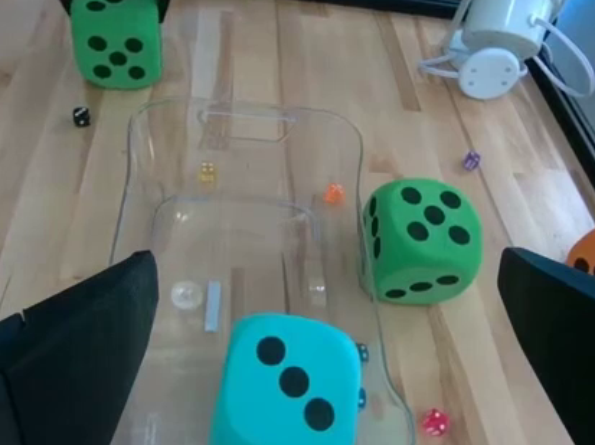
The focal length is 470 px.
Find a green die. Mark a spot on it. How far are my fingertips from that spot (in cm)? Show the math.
Where the fingertips would meet: pixel (342, 280), depth ≈ 10.9 cm
Green die: pixel (422, 226), depth ≈ 34.9 cm
Forward = object depth − fingertip depth = 34.9 − 10.9 = 24.0 cm
Right of the fingertips ≈ 8.3 cm
Down from the fingertips ≈ 0.1 cm
Straight-line distance = √(forward² + right² + down²) = √(24.0² + 8.3² + 0.1²) = 25.4 cm
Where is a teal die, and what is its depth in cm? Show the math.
Pixel: (285, 416)
Opposite edges: (221, 383), (357, 398)
Span in pixels = √((357 − 221)² + (398 − 383)²) = 137 px
Real span ≈ 7.6 cm
Distance = focal length × real span / span in pixels = 470 × 7.6 / 137 = 26.1 cm
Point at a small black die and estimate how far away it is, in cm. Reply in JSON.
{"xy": [79, 113], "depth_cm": 44.0}
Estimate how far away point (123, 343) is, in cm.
8.9
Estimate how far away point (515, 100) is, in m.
0.596
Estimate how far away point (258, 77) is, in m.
0.535
